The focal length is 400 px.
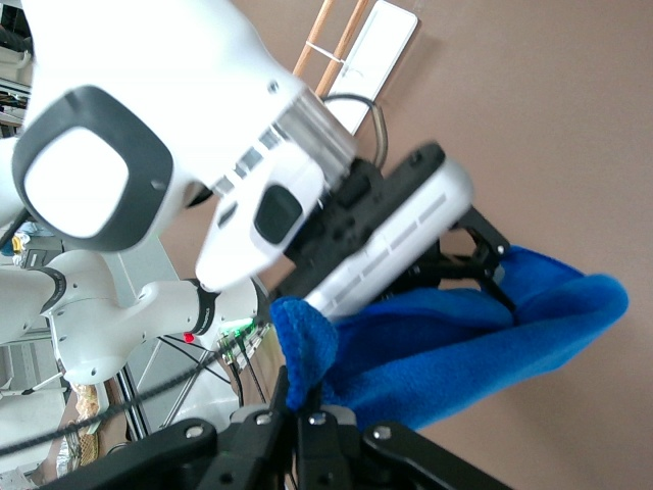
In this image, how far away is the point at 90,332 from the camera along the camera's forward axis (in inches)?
24.83

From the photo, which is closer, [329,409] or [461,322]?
[329,409]

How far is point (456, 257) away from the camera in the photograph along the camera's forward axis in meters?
0.266

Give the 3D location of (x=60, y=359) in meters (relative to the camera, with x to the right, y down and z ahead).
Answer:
(-0.421, 0.178, 0.613)

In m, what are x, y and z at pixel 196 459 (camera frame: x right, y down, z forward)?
(-0.035, 0.057, 0.104)

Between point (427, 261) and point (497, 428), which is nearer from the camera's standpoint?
point (427, 261)

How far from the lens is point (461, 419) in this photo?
23.12 inches

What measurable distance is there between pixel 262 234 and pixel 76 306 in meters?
0.566

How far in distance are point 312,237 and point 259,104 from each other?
79mm

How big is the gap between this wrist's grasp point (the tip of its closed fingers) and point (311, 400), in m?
0.034

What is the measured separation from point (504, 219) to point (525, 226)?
3.0cm

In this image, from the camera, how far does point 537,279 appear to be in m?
0.270

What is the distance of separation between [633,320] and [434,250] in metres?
0.359

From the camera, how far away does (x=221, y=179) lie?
0.218 metres

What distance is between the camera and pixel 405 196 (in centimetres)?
20.7

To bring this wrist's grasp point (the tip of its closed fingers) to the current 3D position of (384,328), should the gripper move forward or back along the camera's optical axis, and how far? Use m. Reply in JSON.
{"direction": "forward", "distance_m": 0.044}

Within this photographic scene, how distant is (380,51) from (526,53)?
10.14 inches

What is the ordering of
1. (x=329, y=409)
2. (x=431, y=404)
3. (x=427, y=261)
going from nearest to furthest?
(x=329, y=409)
(x=431, y=404)
(x=427, y=261)

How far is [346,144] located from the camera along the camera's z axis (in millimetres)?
230

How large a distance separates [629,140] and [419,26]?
14.70 inches

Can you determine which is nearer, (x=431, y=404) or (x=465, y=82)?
(x=431, y=404)

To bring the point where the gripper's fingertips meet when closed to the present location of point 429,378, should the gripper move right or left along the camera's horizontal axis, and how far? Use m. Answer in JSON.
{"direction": "right", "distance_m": 0.054}

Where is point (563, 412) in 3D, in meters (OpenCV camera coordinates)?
(0.299, 0.212, 0.499)

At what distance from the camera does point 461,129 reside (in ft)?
1.980

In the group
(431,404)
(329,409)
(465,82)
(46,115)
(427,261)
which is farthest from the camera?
(465,82)

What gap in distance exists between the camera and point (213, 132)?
0.690ft

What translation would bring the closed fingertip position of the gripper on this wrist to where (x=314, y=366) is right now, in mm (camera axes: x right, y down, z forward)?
(6, -17, -23)
